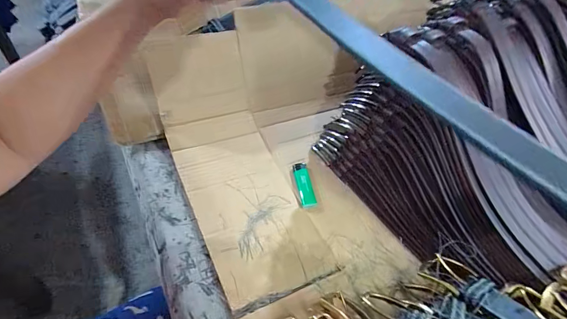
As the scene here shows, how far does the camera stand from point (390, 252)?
0.443 meters

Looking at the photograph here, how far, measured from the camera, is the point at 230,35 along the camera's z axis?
525mm

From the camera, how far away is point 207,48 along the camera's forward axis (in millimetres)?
521

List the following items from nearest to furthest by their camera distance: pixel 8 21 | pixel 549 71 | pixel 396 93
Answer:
pixel 396 93, pixel 549 71, pixel 8 21

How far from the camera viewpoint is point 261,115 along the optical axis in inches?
22.57

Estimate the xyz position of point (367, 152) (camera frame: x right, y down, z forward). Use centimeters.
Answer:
(12.2, -1.0, 46.3)

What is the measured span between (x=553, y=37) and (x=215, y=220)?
615 millimetres

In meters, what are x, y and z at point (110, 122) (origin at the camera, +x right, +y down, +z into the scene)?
(-0.267, -0.058, 0.491)

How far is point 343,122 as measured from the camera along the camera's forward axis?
48.4 cm

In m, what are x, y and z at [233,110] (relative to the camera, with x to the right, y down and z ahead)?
(-0.087, -0.086, 0.558)

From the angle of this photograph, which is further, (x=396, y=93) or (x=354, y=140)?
(x=354, y=140)

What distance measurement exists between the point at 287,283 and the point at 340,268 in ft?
0.247

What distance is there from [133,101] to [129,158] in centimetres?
9.2

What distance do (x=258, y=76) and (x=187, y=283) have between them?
0.370 metres

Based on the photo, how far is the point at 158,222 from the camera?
424 millimetres

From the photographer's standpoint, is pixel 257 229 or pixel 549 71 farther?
pixel 549 71

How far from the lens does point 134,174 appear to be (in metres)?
0.484

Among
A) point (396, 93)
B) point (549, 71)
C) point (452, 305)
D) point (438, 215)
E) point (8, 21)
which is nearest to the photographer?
point (452, 305)

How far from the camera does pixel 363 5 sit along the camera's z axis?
61.8cm

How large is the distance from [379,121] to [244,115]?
239 mm

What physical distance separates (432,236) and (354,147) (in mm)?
166

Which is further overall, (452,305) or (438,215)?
(438,215)

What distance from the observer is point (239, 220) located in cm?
43.9
